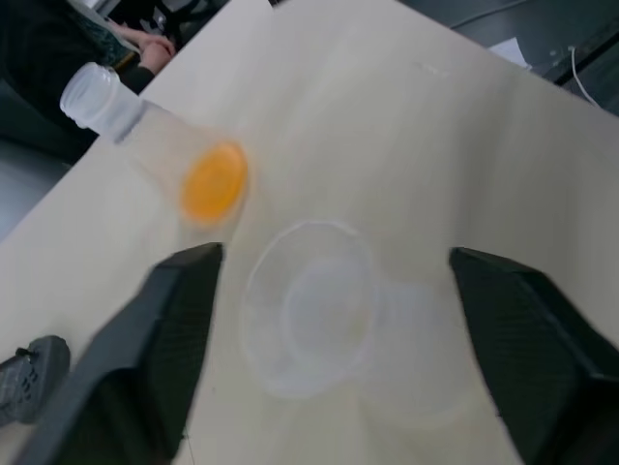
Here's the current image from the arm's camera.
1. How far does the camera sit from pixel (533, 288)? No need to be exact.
I'd say 7 centimetres.
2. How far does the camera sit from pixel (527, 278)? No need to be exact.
I'd say 7 centimetres.
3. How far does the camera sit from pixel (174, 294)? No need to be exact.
I'd say 7 centimetres.
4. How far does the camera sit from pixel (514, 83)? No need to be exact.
I'd say 31 centimetres.
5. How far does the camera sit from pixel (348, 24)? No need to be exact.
I'd say 47 centimetres.
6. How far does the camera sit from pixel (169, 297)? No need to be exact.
I'd say 7 centimetres.
